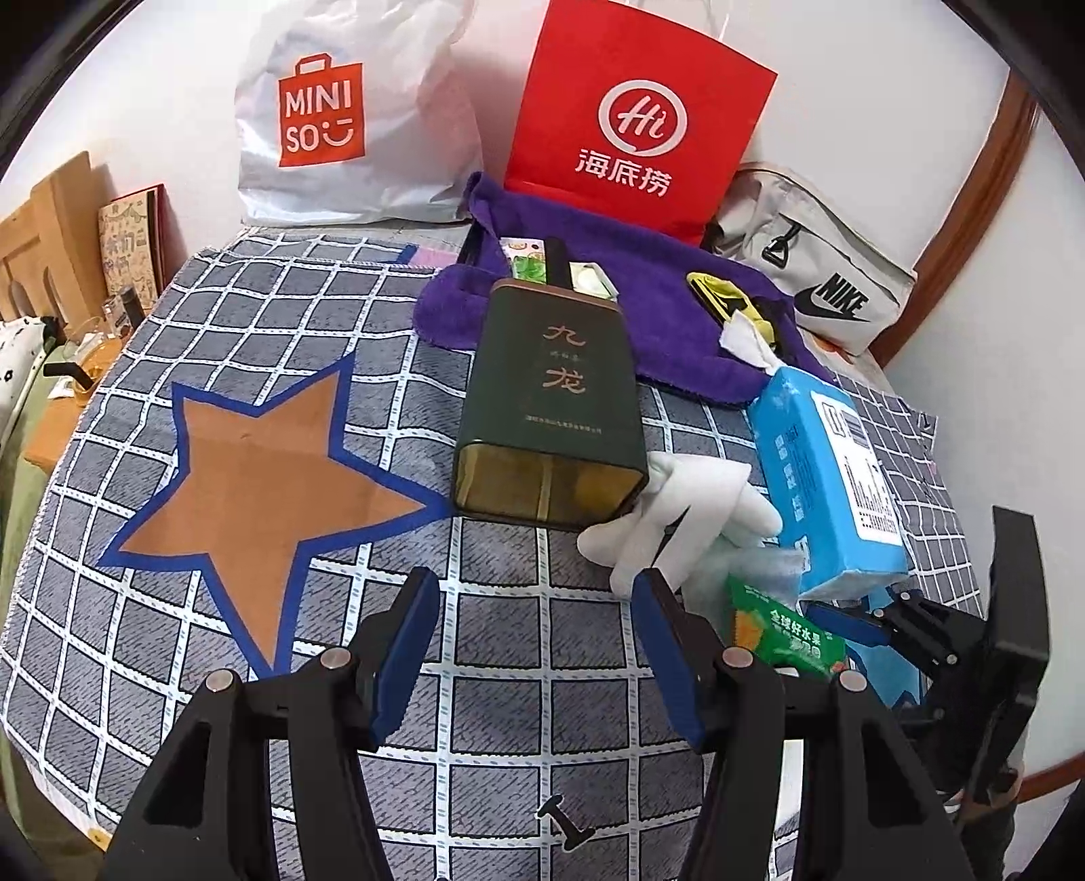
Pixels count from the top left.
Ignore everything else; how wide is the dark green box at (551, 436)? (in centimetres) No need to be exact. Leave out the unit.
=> 7
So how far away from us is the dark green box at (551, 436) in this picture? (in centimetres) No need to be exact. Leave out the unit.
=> 16
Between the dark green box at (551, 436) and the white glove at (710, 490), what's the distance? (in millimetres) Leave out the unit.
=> 88
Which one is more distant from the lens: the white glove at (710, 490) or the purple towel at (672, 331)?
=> purple towel
